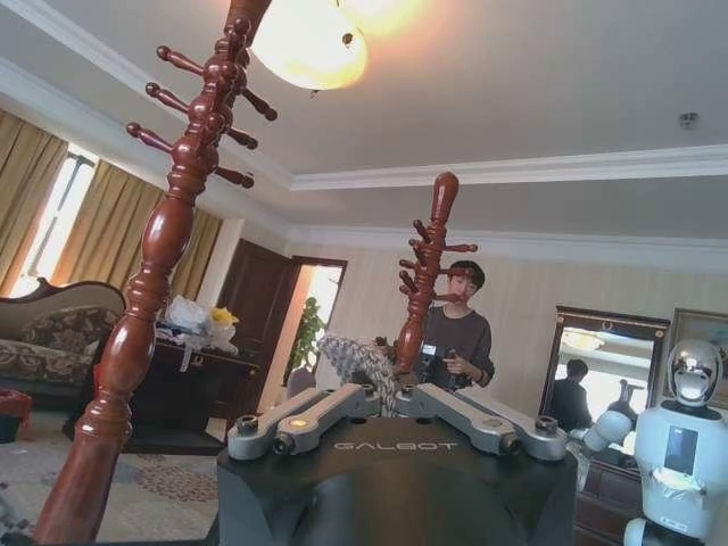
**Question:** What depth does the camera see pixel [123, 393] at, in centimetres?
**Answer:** 78.8 centimetres.

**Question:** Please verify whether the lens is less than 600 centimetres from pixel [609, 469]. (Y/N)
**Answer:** Y.

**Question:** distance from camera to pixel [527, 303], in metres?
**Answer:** 3.726 metres.

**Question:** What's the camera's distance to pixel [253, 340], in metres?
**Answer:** 5.305 metres.

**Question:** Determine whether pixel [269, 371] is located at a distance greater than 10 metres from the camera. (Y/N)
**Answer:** N.

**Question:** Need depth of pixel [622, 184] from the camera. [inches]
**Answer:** 105.3 inches.

